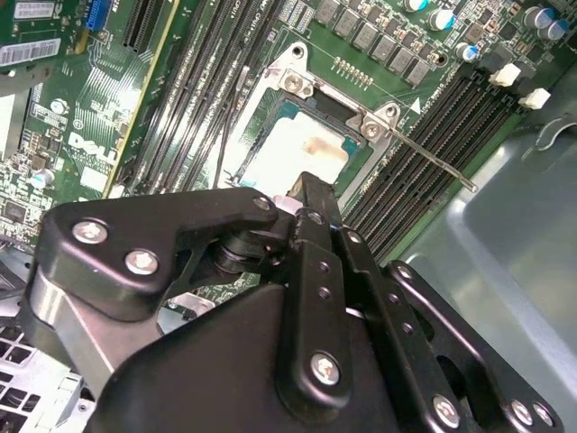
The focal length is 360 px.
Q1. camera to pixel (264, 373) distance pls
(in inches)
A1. 2.5 inches

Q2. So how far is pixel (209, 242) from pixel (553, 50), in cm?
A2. 18.9 centimeters

